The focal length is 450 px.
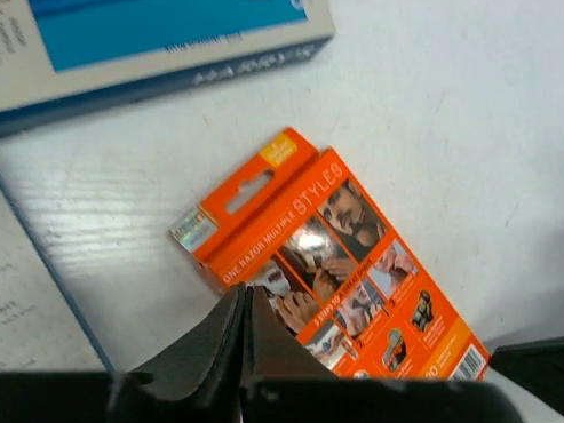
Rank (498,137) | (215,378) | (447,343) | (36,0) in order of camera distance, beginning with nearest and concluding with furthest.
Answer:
(215,378) → (36,0) → (447,343) → (498,137)

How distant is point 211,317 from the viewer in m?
0.108

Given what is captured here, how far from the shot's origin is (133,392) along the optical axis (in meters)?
0.033

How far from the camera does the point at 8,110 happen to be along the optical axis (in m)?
0.187

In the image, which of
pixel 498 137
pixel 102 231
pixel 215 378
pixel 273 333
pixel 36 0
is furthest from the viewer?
pixel 498 137

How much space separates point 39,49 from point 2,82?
0.071ft

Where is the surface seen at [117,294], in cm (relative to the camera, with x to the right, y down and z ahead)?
(-8.5, 4.3, 22.5)

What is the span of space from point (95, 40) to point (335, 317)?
0.181 metres

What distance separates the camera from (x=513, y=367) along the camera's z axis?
0.274 meters

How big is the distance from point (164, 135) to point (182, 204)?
3.8 centimetres

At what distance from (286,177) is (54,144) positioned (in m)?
0.120

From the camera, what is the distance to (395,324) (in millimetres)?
258

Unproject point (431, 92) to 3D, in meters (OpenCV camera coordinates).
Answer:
(0.104, -0.083, 0.322)

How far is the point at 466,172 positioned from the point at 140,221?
0.227 m

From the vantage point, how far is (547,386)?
26.4 centimetres

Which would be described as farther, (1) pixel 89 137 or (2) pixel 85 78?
(1) pixel 89 137

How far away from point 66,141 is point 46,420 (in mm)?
222

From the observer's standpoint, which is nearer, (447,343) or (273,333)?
(273,333)

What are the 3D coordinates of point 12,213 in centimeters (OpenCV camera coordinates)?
(-11.2, 0.1, 18.1)

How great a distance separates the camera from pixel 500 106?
0.346 metres

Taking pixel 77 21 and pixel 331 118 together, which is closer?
pixel 77 21

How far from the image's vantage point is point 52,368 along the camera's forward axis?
0.179 m

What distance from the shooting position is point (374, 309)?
0.254m
